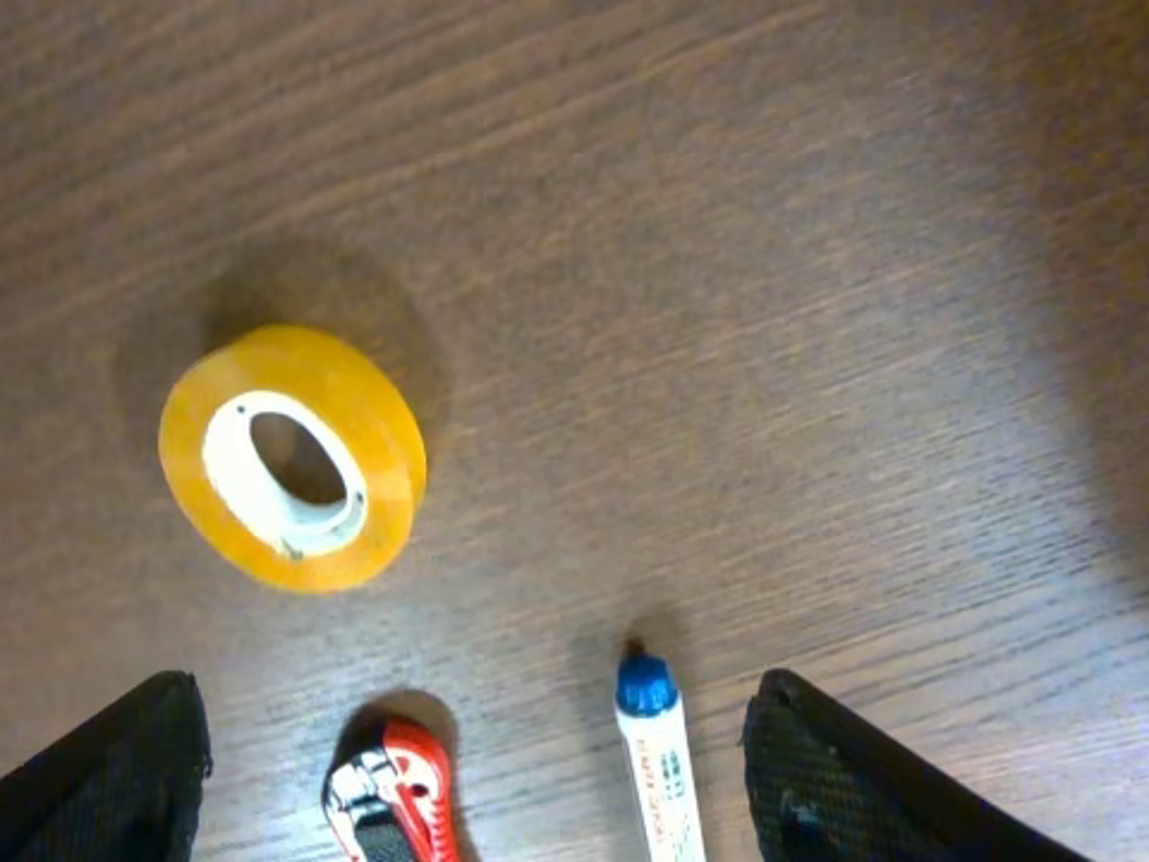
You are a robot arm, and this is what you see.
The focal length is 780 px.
### What does the yellow tape roll measure across? Answer in a sentence.
In reality, the yellow tape roll is 0.053 m wide.

### Which of the yellow tape roll or the blue-capped whiteboard marker is the shorter distance from the camera? Answer in a sentence.
Comparing the yellow tape roll with the blue-capped whiteboard marker, the nearer to the camera is the yellow tape roll.

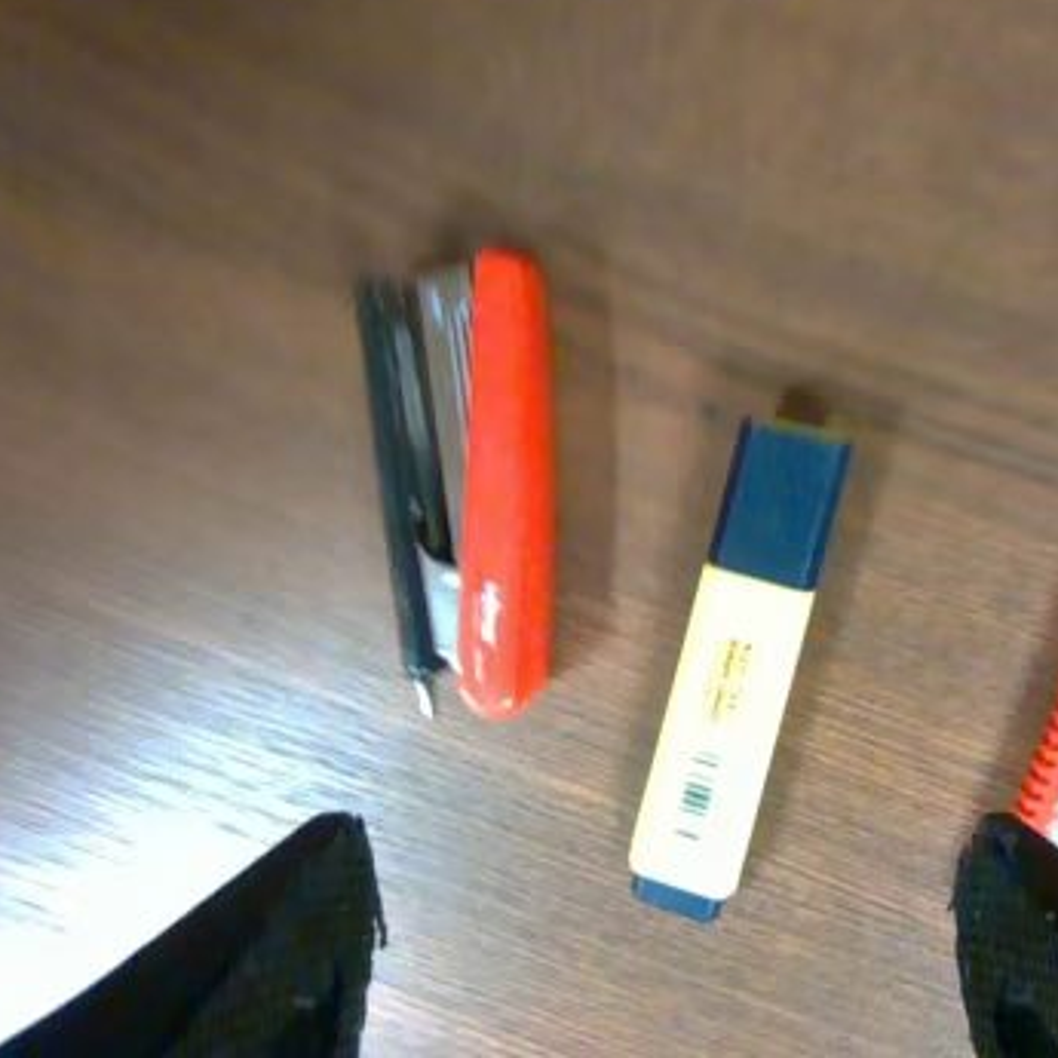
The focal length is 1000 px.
### What does the red utility knife near (455, 323) measure across? Answer in a sentence.
In reality, the red utility knife near (455, 323) is 0.041 m wide.

